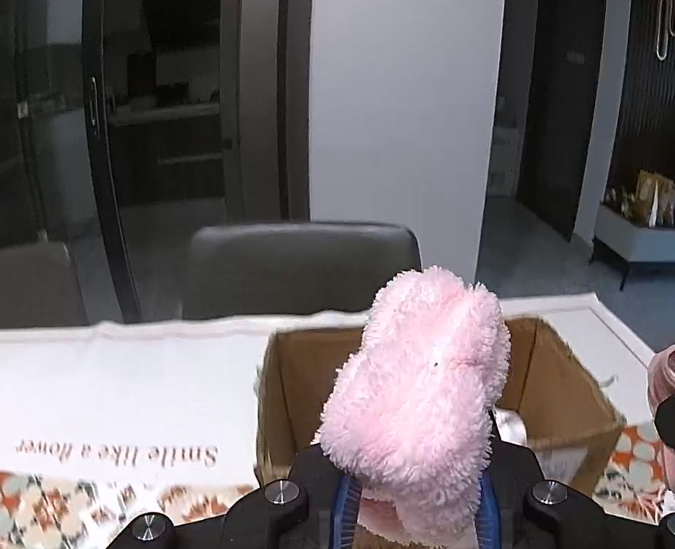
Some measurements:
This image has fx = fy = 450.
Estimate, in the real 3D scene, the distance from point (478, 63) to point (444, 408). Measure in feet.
Estimated: 4.6 feet.

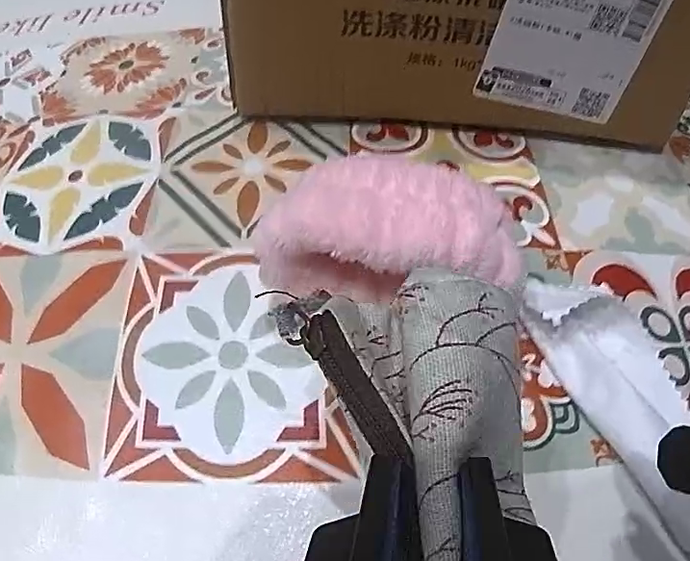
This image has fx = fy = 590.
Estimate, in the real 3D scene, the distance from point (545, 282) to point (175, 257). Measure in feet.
Estimated: 0.5 feet.

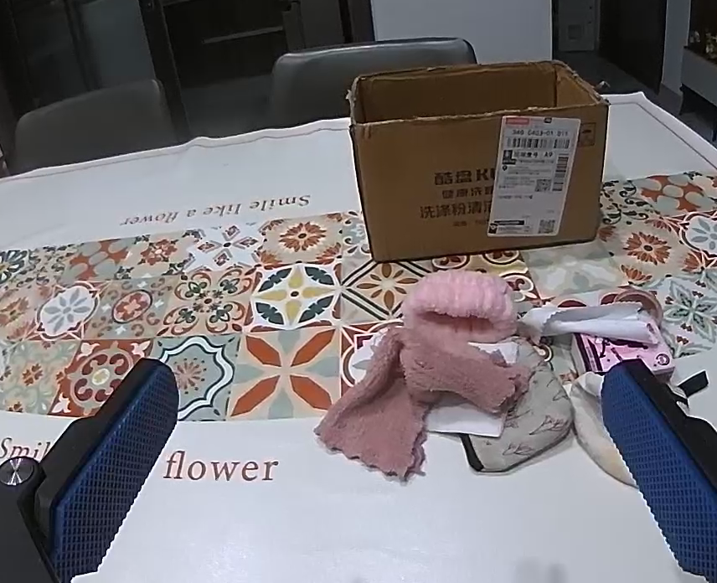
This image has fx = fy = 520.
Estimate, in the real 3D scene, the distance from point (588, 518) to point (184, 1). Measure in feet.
Estimated: 12.1 feet.

